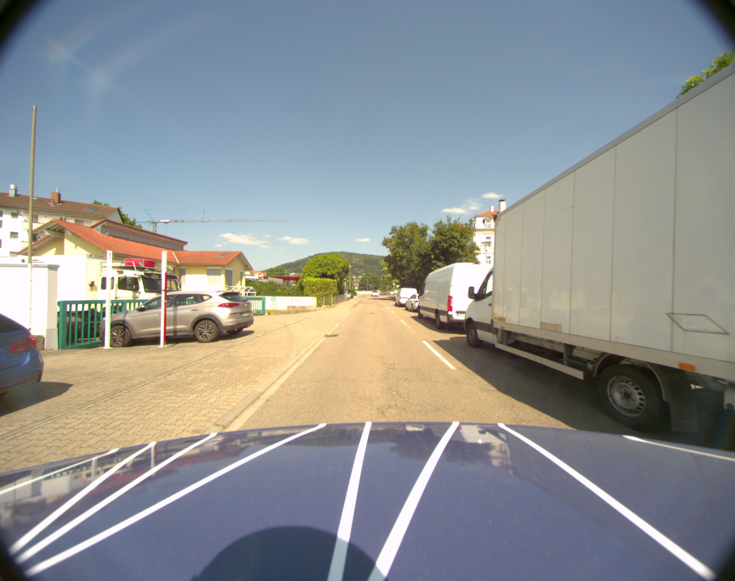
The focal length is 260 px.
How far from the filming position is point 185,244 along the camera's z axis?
130ft

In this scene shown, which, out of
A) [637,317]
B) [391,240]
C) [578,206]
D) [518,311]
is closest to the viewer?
[637,317]

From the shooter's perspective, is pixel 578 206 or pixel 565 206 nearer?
pixel 578 206

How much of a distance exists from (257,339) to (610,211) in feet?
30.1

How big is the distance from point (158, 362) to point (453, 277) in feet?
29.0

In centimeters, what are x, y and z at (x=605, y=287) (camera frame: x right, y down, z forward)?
(273, -7, 298)

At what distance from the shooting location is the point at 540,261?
13.5 ft

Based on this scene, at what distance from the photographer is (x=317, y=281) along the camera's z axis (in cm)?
2535

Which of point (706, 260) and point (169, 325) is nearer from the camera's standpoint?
point (706, 260)

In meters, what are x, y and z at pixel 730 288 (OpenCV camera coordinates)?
(2.76, -0.04, 1.97)

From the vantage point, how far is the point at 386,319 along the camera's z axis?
43.3 feet

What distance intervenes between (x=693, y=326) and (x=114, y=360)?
9983 mm

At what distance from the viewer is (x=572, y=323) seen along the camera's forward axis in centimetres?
343

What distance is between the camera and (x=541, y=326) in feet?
13.3

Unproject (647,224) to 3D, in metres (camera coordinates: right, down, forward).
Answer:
(2.75, -0.68, 2.55)

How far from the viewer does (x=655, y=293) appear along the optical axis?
2.46m

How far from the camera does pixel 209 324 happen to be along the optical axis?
810cm

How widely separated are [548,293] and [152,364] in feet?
26.4

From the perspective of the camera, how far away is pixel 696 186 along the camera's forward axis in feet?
7.16

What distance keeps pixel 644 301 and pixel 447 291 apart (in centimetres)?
708

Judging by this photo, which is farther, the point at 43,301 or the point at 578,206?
the point at 43,301

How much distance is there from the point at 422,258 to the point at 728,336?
25836 millimetres

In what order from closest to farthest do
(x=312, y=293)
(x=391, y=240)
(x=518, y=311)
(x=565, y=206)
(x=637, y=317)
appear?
(x=637, y=317)
(x=565, y=206)
(x=518, y=311)
(x=312, y=293)
(x=391, y=240)
